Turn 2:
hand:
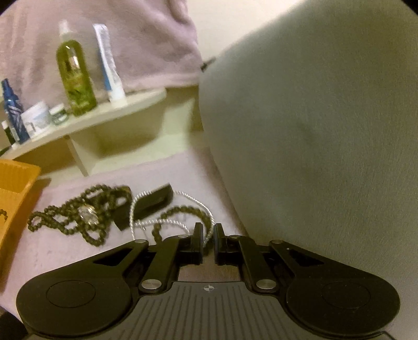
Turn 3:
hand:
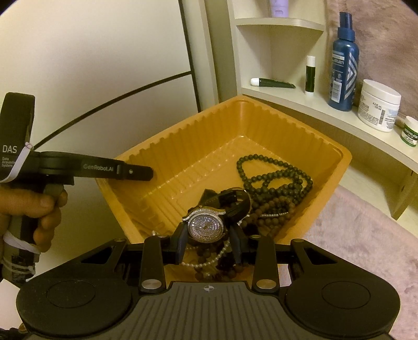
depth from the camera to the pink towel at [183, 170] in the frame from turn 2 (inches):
10.2
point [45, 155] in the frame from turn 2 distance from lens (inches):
13.3
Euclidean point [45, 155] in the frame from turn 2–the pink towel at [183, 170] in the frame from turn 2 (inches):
14.0
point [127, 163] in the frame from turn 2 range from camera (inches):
12.3
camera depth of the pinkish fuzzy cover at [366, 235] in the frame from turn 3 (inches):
6.9
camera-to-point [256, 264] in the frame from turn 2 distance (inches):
2.7
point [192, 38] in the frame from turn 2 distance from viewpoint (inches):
9.7
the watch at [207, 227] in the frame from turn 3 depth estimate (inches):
4.8
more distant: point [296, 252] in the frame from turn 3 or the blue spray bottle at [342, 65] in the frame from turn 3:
blue spray bottle at [342, 65] in the frame from turn 3
